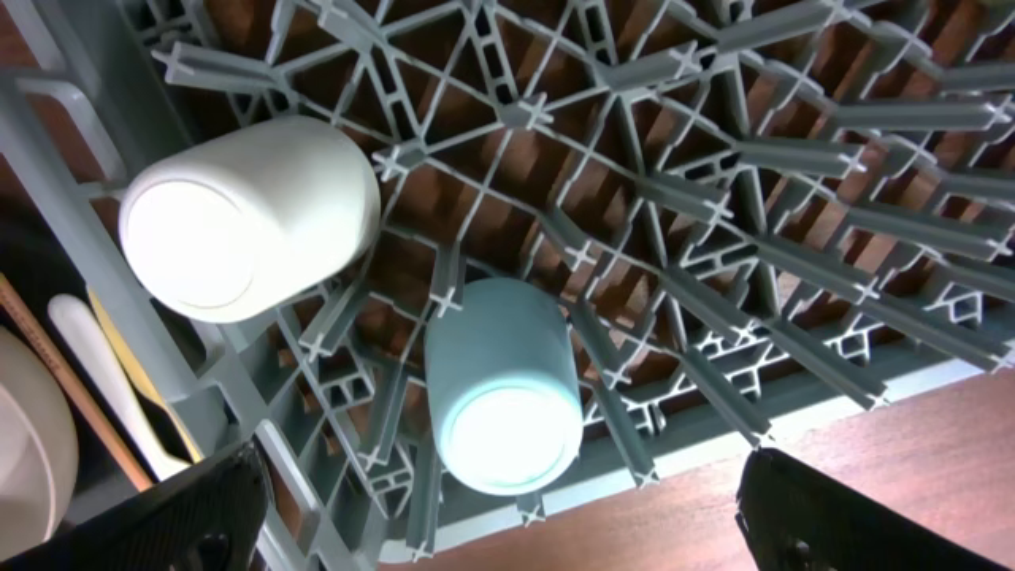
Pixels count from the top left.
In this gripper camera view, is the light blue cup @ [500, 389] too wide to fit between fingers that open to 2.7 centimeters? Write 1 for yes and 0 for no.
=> 1
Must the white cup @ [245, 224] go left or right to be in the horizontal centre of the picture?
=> Right
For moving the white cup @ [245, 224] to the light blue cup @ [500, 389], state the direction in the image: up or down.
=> Down
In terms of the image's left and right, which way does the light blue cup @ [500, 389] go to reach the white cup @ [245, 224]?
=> Left
